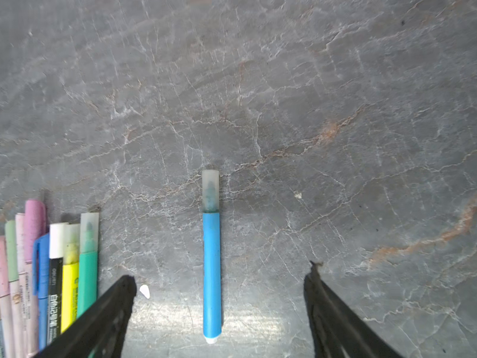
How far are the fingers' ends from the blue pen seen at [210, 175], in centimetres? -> 10.7 centimetres
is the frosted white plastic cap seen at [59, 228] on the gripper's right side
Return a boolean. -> false
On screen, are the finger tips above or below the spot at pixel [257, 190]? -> below
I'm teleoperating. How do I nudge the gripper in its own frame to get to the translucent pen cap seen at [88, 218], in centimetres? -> left 12.4 centimetres, down 4.1 centimetres, forward 9.9 centimetres
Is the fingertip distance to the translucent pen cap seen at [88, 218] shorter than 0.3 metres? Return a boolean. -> true
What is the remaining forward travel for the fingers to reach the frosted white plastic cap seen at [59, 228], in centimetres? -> 9.6 centimetres
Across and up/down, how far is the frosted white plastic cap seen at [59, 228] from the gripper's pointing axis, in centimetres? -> left 15.4 centimetres, down 4.9 centimetres
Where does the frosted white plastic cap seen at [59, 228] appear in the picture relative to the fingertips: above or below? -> above
